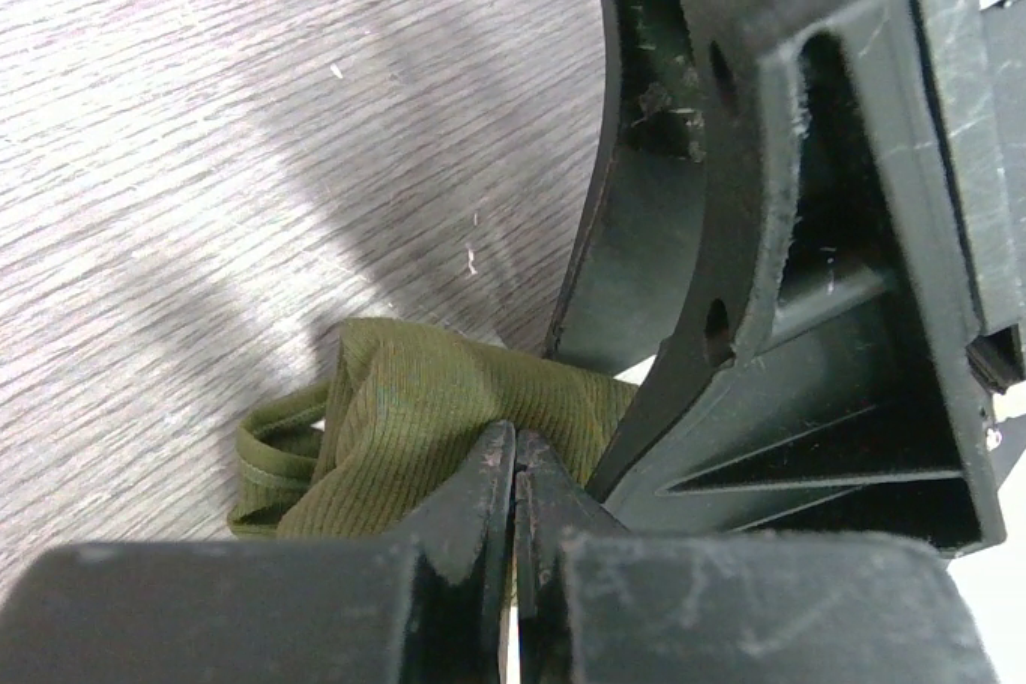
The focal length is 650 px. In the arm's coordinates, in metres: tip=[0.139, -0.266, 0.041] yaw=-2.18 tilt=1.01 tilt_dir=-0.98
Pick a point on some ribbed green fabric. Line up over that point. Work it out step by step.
Ribbed green fabric: pixel (422, 385)
Spot straight below the gripper: (511, 441)
Error right in the picture ≈ -0.023 m
Error up in the picture ≈ 0.012 m
Picture right, in the arm's axes = (cos(yaw), sin(yaw)) = (cos(-2.18), sin(-2.18)) = (-0.572, -0.820)
Picture up, in the arm's axes = (-sin(yaw), cos(yaw)) = (0.820, -0.572)
Move = error right × picture right + error up × picture up = -0.023 × (-0.572, -0.820) + 0.012 × (0.820, -0.572) = (0.023, 0.012) m
New position = tip + move = (0.139, -0.266) + (0.023, 0.012) = (0.162, -0.254) m
Length of the move = √(0.023² + 0.012²) = 0.026 m
Lined up before moving (within 0.02 m)? 0.026 ≥ 0.02, so no
